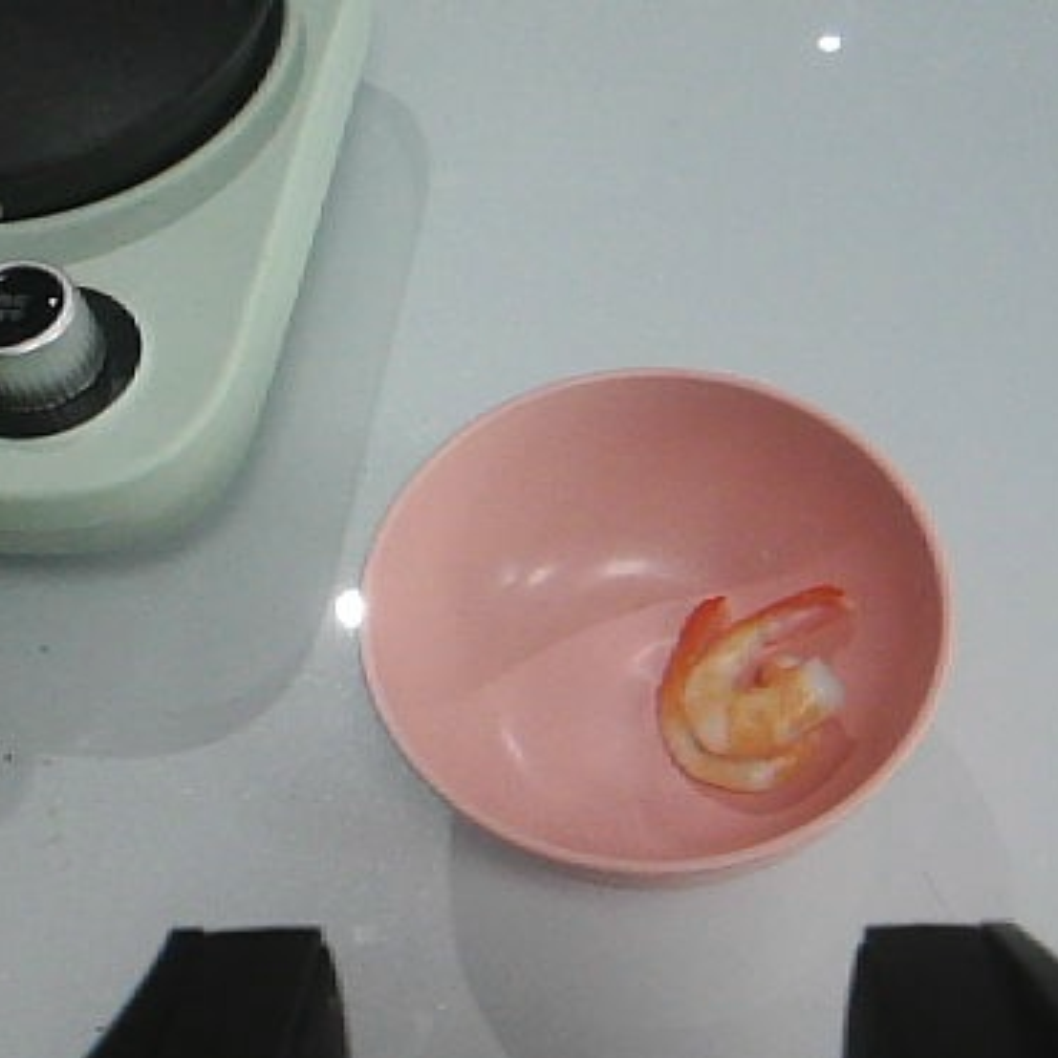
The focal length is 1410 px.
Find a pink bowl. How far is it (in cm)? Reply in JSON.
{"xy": [543, 560], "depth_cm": 37.2}
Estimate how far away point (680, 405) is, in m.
0.354
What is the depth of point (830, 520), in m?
0.351
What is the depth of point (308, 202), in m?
0.407
